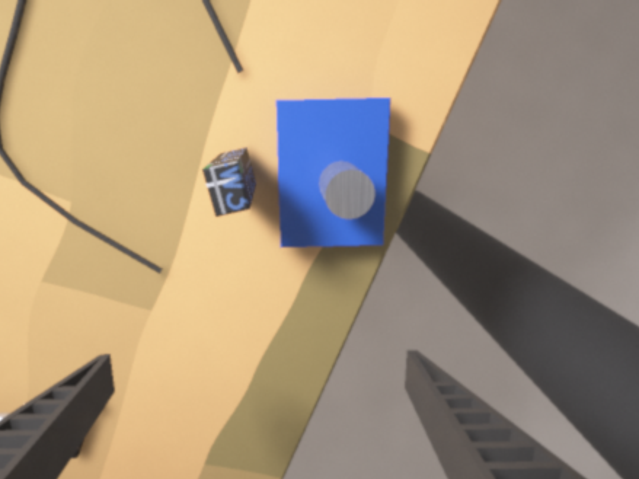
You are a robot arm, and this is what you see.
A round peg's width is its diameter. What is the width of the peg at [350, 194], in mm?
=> 19 mm
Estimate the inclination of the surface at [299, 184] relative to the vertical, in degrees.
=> 90 degrees
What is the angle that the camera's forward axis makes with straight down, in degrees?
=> 18 degrees
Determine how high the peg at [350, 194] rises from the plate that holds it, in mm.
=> 27 mm
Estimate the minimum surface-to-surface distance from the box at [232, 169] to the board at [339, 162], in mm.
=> 10 mm
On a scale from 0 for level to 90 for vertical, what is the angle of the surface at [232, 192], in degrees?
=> 0 degrees
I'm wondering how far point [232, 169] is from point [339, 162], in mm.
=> 56 mm
